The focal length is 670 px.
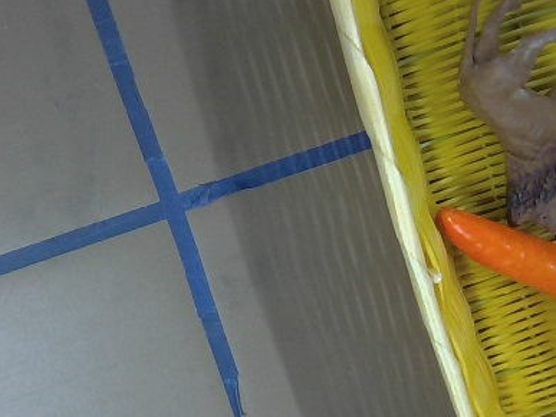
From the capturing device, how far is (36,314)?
33.7 cm

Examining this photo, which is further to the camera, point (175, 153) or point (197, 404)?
point (197, 404)

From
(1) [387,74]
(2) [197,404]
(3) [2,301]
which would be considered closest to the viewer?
(1) [387,74]

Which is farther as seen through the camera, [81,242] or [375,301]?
[375,301]

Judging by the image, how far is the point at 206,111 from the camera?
33.5 centimetres

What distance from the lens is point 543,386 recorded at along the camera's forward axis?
14.68 inches

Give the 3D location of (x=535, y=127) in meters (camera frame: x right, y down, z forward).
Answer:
(0.119, -0.037, 0.322)

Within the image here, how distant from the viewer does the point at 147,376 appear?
351 millimetres

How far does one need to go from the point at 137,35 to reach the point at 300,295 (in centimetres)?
15.6

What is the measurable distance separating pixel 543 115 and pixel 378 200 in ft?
0.284

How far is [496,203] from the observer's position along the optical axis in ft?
1.168

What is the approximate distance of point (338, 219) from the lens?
1.158ft

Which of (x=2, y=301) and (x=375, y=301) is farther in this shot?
(x=375, y=301)

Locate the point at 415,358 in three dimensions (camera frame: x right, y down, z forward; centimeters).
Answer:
(7.6, 8.3, 37.1)

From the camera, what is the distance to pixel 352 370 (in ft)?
1.205

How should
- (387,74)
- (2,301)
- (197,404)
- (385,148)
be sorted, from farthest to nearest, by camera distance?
(197,404)
(2,301)
(387,74)
(385,148)

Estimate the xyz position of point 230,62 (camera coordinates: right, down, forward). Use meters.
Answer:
(-0.024, -0.072, 0.333)

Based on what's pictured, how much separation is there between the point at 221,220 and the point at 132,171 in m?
0.052

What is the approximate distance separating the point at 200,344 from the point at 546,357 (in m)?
0.189

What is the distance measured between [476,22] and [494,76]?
0.033 metres

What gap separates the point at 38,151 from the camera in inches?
12.82

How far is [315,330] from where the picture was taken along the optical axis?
36.1cm

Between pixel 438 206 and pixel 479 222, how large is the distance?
2.7 cm
